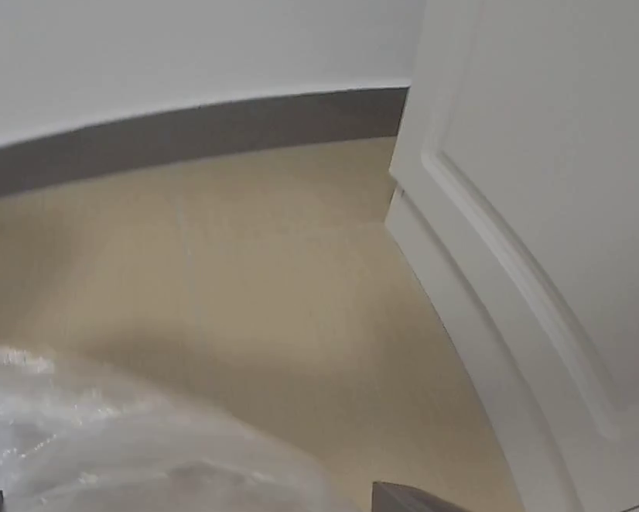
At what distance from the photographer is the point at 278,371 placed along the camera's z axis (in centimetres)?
38.9

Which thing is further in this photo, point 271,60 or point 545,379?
point 271,60

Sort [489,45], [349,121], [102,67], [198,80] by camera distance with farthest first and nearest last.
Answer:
[349,121], [198,80], [102,67], [489,45]

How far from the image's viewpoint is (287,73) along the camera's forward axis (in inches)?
22.58

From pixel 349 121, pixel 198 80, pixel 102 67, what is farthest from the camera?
pixel 349 121

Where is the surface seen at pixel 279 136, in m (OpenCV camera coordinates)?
(-0.057, -0.190, 0.636)

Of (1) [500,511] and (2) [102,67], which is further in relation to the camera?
(2) [102,67]

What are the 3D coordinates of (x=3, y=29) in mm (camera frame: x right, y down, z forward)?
(-362, -300, 357)

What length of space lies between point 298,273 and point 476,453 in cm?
26.9

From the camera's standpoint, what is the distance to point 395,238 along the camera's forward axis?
54.2 centimetres

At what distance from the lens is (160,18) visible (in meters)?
0.45

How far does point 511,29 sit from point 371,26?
1.116 ft

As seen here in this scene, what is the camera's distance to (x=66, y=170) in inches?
20.57

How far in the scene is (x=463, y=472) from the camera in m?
0.35

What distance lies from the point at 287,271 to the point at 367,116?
0.33m

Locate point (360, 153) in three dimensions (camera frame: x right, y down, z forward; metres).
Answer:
(0.072, -0.166, 0.675)

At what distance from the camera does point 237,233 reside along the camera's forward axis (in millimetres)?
511

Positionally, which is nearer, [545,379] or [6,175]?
[545,379]

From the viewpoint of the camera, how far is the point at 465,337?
0.42 meters

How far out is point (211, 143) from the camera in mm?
597

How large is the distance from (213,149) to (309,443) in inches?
17.82

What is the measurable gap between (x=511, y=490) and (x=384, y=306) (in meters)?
0.23

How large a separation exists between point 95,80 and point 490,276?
519 millimetres
